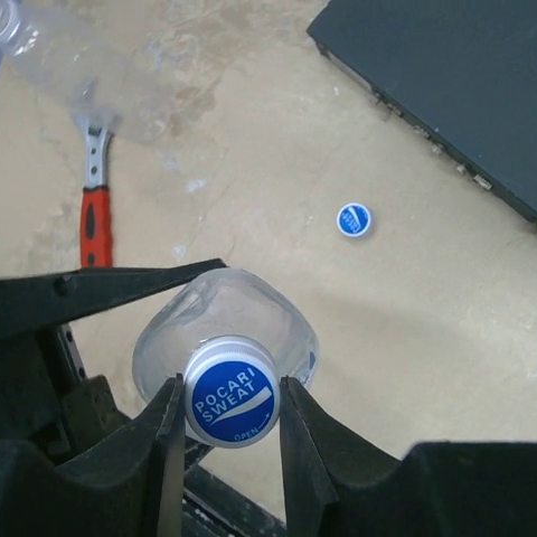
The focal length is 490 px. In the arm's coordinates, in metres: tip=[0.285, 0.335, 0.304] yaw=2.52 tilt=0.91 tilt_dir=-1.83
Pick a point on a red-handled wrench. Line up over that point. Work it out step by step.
Red-handled wrench: pixel (95, 213)
Where the gripper would land: (234, 394)
Error right in the picture ≈ -0.285 m
Error up in the picture ≈ 0.137 m
Picture right, in the arm's axes = (cos(yaw), sin(yaw)) = (cos(2.52), sin(2.52)) = (-0.813, 0.582)
Picture up, in the arm's axes = (-sin(yaw), cos(yaw)) = (-0.582, -0.813)
Move = error right * picture right + error up * picture up = -0.285 * (-0.813, 0.582) + 0.137 * (-0.582, -0.813) = (0.152, -0.277) m
New position = tip + move = (0.285, 0.335) + (0.152, -0.277) = (0.437, 0.058) m
Distance to move = sqrt(0.152^2 + (-0.277)^2) = 0.316 m
Lined up before the move (within 0.02 m)? 0.316 >= 0.02, so no
